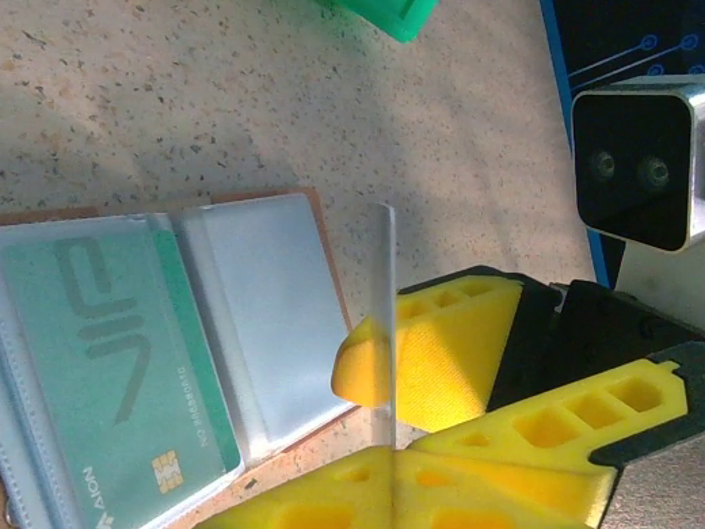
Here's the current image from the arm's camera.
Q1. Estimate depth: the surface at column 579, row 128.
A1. Approximately 0.150m.

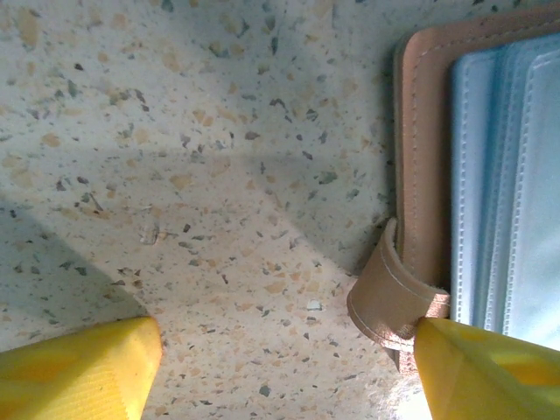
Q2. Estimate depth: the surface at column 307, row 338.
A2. Approximately 0.102m.

